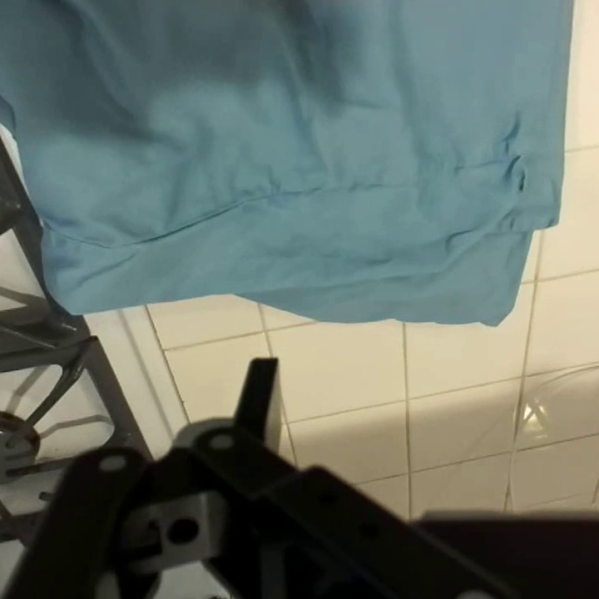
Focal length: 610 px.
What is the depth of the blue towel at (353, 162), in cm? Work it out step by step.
Real size ~ 31.4 cm
Endpoints: (22, 162), (561, 162)
Size in the image = 561 - 22 = 539 px
Distance from the camera = focal length * real size / size in the image = 610 * 31.4 / 539 = 35.5 cm
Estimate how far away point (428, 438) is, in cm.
61.0
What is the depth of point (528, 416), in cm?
61.6
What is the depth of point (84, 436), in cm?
53.4
